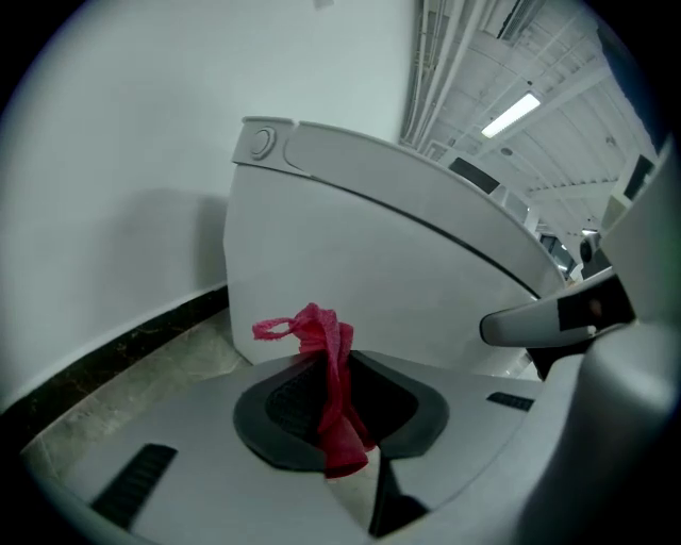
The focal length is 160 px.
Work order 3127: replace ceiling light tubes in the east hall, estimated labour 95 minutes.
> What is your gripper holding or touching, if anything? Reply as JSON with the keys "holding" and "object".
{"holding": true, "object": "red cloth"}
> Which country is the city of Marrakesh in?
Morocco
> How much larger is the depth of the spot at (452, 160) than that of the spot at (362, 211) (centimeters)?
232.6 cm
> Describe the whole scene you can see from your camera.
Your gripper is in front of a large white, box-like object with a round knob or button near its top corner, standing beside a plain white wall. A reddish-pink fabric item with a loop is between the dark jaws. In the background there is a high white ceiling with pipes and a bright light fixture.
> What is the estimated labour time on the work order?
The estimated labour time is 95 minutes.
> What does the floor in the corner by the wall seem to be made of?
Stone or tile
